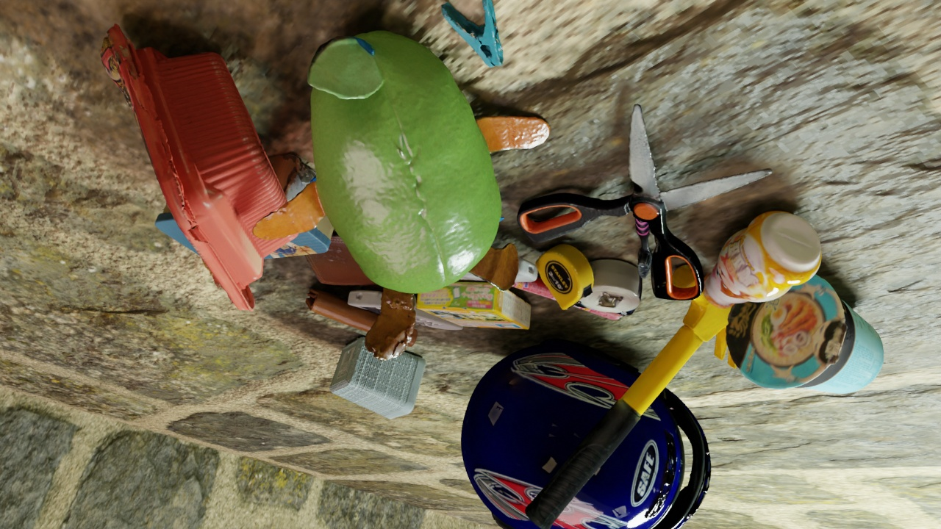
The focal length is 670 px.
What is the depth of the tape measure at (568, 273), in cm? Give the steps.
Opposite edges: (551, 248), (584, 296)
True size across the line of sight ≈ 5.7 cm
Size in pixels = √((584 - 551)² + (296 - 248)²) = 58 px
Depth = focal length · true size / size in pixels = 670 · 5.7 / 58 = 65.8 cm
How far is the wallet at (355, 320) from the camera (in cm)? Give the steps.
Opposite edges: (307, 297), (416, 338)
True size across the line of sight ≈ 14.5 cm
Size in pixels = √((416 - 307)² + (338 - 297)²) = 116 px
Depth = focal length · true size / size in pixels = 670 · 14.5 / 116 = 83.8 cm
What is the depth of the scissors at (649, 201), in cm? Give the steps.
Opposite edges: (523, 203), (701, 291)
True size across the line of sight ≈ 16.2 cm
Size in pixels = √((701 - 523)² + (291 - 203)²) = 199 px
Depth = focal length · true size / size in pixels = 670 · 16.2 / 199 = 54.5 cm
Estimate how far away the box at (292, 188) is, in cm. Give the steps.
Opposite edges: (155, 225), (315, 173)
True size across the line of sight ≈ 16.3 cm
Size in pixels = √((315 - 155)² + (225 - 173)²) = 168 px
Depth = focal length · true size / size in pixels = 670 · 16.3 / 168 = 65.0 cm
